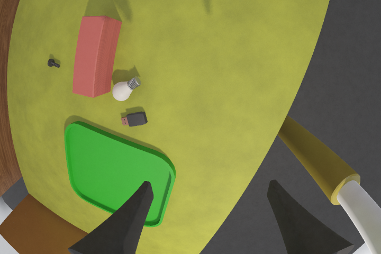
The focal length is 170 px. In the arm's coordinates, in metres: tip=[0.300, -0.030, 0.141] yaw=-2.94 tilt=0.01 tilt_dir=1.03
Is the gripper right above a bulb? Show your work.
Bulb: pixel (125, 89)
Going straight down, the gripper lands at: (210, 120)
Error right in the picture ≈ -0.109 m
Error up in the picture ≈ 0.054 m
Picture right, in the arm's axes = (cos(yaw), sin(yaw)) = (cos(-2.94), sin(-2.94)) = (-0.980, -0.200)
Picture up, in the arm's axes = (-sin(yaw), cos(yaw)) = (0.200, -0.980)
Move = error right × picture right + error up × picture up = -0.109 × (-0.980, -0.200) + 0.054 × (0.200, -0.980) = (0.118, -0.031) m
Target = tip + move = (0.300, -0.030) + (0.118, -0.031) = (0.418, -0.061) m
Length of the move = √(0.118² + (-0.031)²) = 0.122 m
Lined up (within 0.02 m)? 0.122 ≥ 0.02, so no
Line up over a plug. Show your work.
Plug: pixel (135, 119)
Going straight down, the gripper lands at: (210, 120)
Error right in the picture ≈ -0.107 m
Error up in the picture ≈ 0.008 m
Picture right, in the arm's axes = (cos(yaw), sin(yaw)) = (cos(-2.94), sin(-2.94)) = (-0.980, -0.200)
Picture up, in the arm's axes = (-sin(yaw), cos(yaw)) = (0.200, -0.980)
Move = error right × picture right + error up × picture up = -0.107 × (-0.980, -0.200) + 0.008 × (0.200, -0.980) = (0.106, 0.014) m
Target = tip + move = (0.300, -0.030) + (0.106, 0.014) = (0.406, -0.016) m
Length of the move = √(0.106² + 0.014²) = 0.107 m
Lined up already (within 0.02 m)? 0.107 ≥ 0.02, so no
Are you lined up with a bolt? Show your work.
Bolt: pixel (52, 63)
Going straight down, the gripper lands at: (210, 120)
Error right in the picture ≈ -0.270 m
Error up in the picture ≈ 0.114 m
Picture right, in the arm's axes = (cos(yaw), sin(yaw)) = (cos(-2.94), sin(-2.94)) = (-0.980, -0.200)
Picture up, in the arm's axes = (-sin(yaw), cos(yaw)) = (0.200, -0.980)
Move = error right × picture right + error up × picture up = -0.270 × (-0.980, -0.200) + 0.114 × (0.200, -0.980) = (0.287, -0.058) m
Target = tip + move = (0.300, -0.030) + (0.287, -0.058) = (0.587, -0.088) m
Length of the move = √(0.287² + (-0.058)²) = 0.293 m
Lined up (within 0.02 m)? 0.293 ≥ 0.02, so no
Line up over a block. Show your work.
Block: pixel (95, 55)
Going straight down, the gripper lands at: (210, 120)
Error right in the picture ≈ -0.136 m
Error up in the picture ≈ 0.101 m
Picture right, in the arm's axes = (cos(yaw), sin(yaw)) = (cos(-2.94), sin(-2.94)) = (-0.980, -0.200)
Picture up, in the arm's axes = (-sin(yaw), cos(yaw)) = (0.200, -0.980)
Move = error right × picture right + error up × picture up = -0.136 × (-0.980, -0.200) + 0.101 × (0.200, -0.980) = (0.153, -0.072) m
Target = tip + move = (0.300, -0.030) + (0.153, -0.072) = (0.453, -0.102) m
Length of the move = √(0.153² + (-0.072)²) = 0.169 m
Lined up already (within 0.02 m)? 0.169 ≥ 0.02, so no
